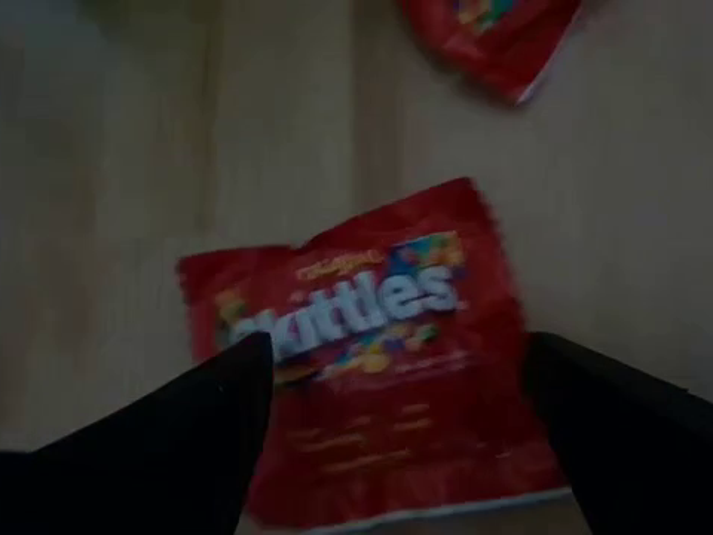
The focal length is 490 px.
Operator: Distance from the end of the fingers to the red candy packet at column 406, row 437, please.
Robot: 0.7 in.
